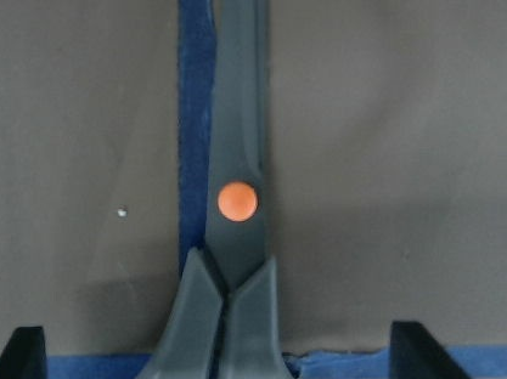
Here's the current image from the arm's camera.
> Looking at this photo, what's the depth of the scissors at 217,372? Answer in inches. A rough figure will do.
6 inches
